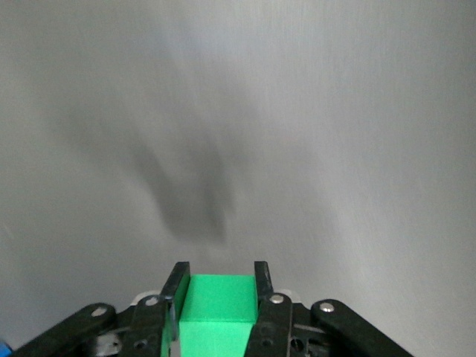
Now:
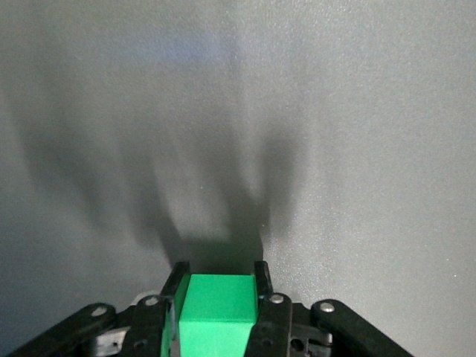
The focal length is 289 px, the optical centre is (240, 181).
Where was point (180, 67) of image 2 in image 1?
hidden
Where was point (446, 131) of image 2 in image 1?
[380, 270]
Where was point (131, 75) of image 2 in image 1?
hidden
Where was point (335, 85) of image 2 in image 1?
[298, 265]
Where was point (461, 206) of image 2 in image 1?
[413, 308]
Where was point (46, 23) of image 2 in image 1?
[130, 278]
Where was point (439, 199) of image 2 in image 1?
[396, 308]
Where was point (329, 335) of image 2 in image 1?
on the gripper
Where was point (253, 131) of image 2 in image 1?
hidden
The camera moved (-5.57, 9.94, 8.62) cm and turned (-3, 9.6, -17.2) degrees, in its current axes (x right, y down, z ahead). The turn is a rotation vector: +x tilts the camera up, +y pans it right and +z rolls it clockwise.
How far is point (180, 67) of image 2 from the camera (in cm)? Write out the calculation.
Match in image 1: hidden, so can't triangulate
Depth ≈ 13.0 cm
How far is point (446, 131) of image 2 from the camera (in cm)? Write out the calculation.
Match in image 1: (380, 270)
Lens distortion: small
Without the rotation = (380, 270) rotated by (3, -9.6, 17.2) degrees = (296, 277)
Disparity in x = 296 - 446 = -150 px
Pixels from centre = 296 - 240 = 56 px
Depth = (focal length · move right - pixels from centre · move ahead) / disparity = (289 · (-5.57) - 56 · 8.62) / (-150) = (-1609.73 - 482.72) / (-150) = -2092.45 / (-150) = 13.9 cm
